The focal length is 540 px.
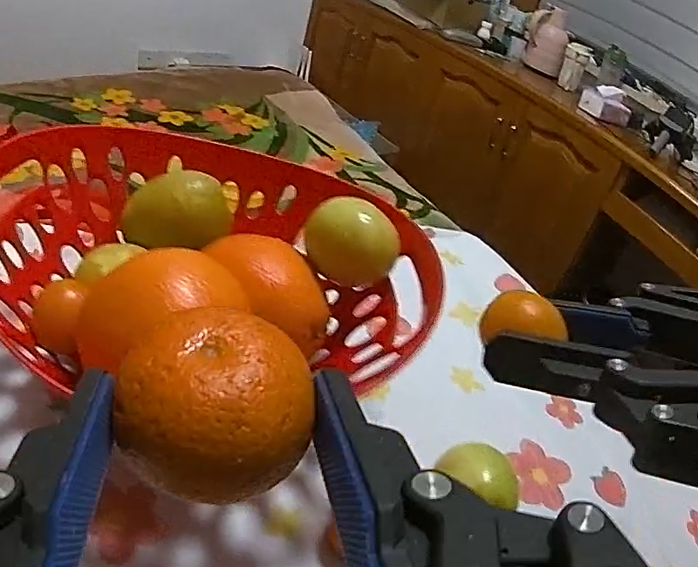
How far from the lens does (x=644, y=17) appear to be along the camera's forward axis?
1.51 m

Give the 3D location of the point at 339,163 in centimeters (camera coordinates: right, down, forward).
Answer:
(-1.7, -27.7, 122.9)

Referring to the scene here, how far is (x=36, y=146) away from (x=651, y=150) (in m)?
1.57

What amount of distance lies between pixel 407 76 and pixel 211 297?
1822 millimetres

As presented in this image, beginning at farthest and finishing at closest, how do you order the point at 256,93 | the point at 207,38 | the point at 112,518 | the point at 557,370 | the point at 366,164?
the point at 207,38
the point at 256,93
the point at 366,164
the point at 112,518
the point at 557,370

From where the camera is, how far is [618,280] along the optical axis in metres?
1.71

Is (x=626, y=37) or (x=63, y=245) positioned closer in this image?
(x=63, y=245)

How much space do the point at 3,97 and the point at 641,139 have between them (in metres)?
1.77

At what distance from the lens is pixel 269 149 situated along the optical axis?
1.19m

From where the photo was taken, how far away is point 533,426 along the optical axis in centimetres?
36.4

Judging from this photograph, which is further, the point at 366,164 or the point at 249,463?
the point at 366,164

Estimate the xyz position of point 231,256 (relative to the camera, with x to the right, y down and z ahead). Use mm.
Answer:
(-63, -14, 281)

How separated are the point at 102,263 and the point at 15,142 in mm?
87

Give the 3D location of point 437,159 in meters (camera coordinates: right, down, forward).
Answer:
(0.321, -0.424, 1.828)

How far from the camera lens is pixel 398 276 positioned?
1.481 feet

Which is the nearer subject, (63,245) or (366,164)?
(63,245)

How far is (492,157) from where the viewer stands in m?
1.64

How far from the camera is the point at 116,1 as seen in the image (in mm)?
1694

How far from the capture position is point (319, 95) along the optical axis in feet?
4.98

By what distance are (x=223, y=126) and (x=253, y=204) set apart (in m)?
0.92

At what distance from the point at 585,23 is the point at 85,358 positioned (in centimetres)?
206.1

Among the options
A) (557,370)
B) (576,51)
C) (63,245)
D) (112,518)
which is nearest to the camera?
(557,370)

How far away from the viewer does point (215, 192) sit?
313 millimetres
